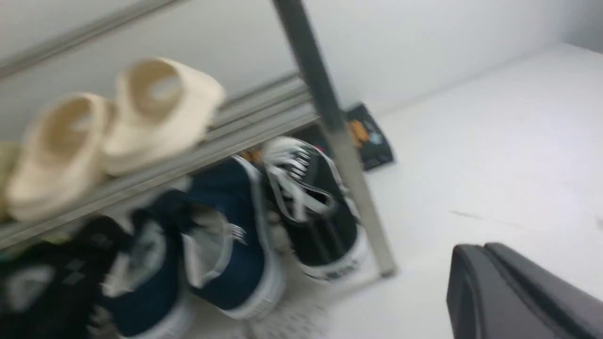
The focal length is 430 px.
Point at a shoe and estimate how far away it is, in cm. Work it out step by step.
Location: (306, 189)
Edges: (282, 221), (347, 190)
Apparent span = √((347 − 282)² + (221 − 190)²) = 72 px
Actual span ≈ 7.0 cm
Depth = focal length × actual span / apparent span = 430 × 7.0 / 72 = 41.8 cm
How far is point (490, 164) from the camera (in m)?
0.584
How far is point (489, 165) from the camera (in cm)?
58.2
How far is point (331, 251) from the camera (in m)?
0.389
